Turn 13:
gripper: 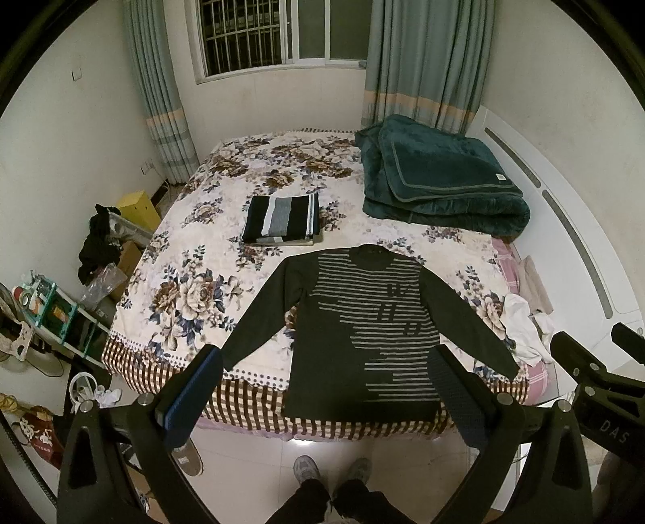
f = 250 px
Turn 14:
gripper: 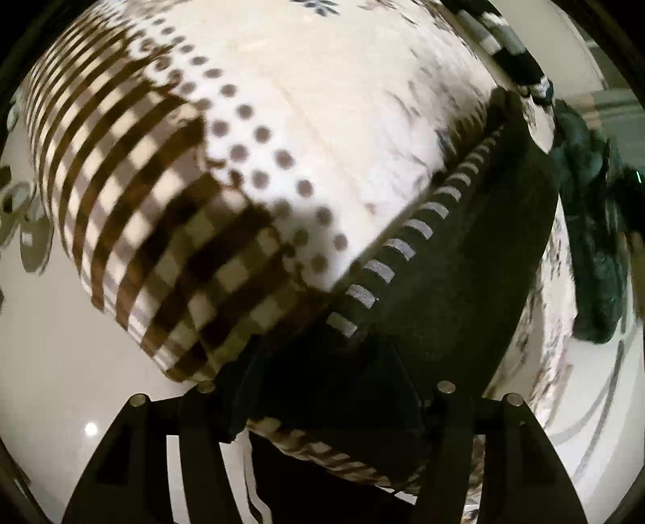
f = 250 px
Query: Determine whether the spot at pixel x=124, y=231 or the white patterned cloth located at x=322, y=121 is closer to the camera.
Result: spot at pixel x=124, y=231
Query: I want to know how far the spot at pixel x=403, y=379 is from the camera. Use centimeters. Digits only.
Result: 8.1
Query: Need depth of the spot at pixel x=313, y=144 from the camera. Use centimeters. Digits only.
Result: 13.8
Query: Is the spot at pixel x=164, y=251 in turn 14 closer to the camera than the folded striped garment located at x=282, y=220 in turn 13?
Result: Yes.
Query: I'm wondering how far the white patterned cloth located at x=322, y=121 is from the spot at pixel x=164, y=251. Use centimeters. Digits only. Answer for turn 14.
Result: 12.4
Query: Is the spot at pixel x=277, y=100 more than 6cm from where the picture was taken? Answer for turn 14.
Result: Yes.
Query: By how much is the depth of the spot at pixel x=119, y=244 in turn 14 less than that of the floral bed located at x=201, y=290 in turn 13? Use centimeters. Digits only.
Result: 71.5
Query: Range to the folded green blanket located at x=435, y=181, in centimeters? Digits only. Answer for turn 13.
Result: 86.3
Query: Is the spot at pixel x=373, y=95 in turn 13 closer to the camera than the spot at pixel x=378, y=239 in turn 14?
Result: No.
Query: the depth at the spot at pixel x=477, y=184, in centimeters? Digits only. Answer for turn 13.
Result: 85.0
